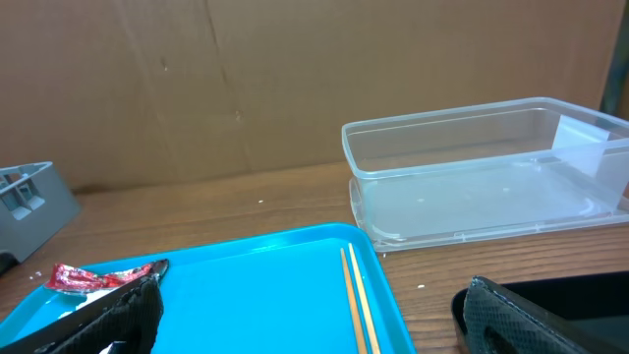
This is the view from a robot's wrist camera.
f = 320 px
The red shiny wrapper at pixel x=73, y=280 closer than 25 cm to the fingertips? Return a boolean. false
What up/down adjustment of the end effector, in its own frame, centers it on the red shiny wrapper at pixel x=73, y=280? 19.2 cm down
